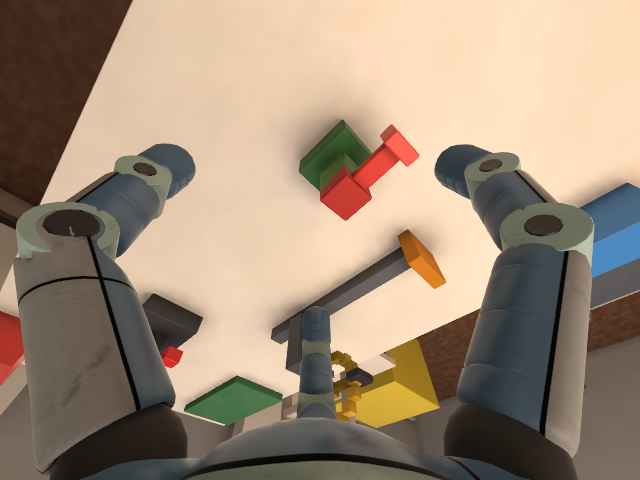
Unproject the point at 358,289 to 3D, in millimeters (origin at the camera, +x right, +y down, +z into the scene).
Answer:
(63, 81, 436)

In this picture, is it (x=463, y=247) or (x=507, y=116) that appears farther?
(x=463, y=247)

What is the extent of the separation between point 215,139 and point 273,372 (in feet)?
1.824

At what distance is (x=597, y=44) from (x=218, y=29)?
364 mm

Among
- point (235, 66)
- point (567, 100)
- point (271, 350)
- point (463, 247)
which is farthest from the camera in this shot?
point (271, 350)

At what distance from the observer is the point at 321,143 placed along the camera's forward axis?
0.300m

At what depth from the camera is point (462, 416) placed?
0.158 feet

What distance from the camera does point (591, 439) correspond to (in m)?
1.713

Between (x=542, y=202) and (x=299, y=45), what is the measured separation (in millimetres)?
271

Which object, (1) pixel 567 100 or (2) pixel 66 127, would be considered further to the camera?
(2) pixel 66 127

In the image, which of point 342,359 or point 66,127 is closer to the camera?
point 342,359

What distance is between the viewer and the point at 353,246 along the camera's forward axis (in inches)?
16.22

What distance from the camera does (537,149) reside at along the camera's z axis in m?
0.322

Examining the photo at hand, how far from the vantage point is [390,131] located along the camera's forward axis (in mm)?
220

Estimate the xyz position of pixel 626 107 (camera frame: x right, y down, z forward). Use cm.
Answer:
(33.6, -14.5, 29.4)

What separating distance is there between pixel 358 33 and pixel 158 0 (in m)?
0.182

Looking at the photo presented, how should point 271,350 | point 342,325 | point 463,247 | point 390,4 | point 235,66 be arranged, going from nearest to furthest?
point 390,4 < point 235,66 < point 463,247 < point 342,325 < point 271,350

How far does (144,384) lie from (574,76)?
1.375 ft

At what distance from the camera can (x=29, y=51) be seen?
2.783 feet

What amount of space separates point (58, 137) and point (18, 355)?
90.6 cm

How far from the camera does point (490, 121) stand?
30.2cm

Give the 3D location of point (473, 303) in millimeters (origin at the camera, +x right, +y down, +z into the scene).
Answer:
(284, 118, 496)

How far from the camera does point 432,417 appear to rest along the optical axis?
242.2 cm
